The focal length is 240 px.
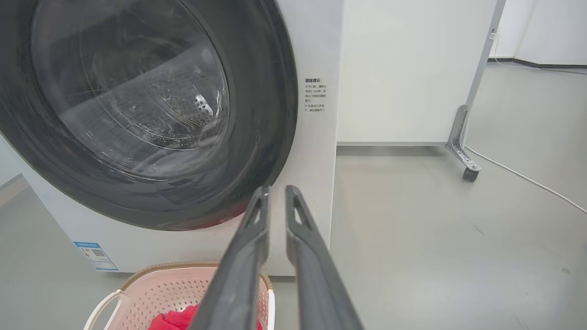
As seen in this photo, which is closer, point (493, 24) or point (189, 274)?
point (189, 274)

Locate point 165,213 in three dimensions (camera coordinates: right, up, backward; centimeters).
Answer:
(-24.0, -9.0, -44.2)

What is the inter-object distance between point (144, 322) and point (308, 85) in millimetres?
545

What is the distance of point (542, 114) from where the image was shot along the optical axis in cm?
154.8

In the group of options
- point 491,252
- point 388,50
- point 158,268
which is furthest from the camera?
point 388,50

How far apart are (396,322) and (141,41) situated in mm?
704

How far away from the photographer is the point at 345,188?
0.966 metres

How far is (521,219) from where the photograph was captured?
76.2 cm

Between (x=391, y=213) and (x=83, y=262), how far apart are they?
99.1cm

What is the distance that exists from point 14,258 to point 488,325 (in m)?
1.350

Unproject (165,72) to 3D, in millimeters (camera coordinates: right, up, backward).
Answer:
(-202, 147, -392)

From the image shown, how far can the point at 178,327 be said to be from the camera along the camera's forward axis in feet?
1.397

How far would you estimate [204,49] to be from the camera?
0.353 m

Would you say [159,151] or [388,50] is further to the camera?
[388,50]

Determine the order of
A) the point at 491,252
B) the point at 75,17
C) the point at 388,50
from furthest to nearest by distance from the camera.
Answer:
the point at 388,50, the point at 491,252, the point at 75,17

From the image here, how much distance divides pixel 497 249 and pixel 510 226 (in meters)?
0.134

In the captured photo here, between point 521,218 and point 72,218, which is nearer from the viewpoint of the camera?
point 72,218

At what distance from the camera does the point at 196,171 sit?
42.5 centimetres

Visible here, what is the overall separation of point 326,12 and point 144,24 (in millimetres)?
255

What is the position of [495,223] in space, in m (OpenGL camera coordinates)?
(0.638, -0.183, -0.756)

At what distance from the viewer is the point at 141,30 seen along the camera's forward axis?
0.358 meters

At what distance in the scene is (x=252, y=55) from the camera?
0.331 m

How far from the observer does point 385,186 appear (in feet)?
3.168
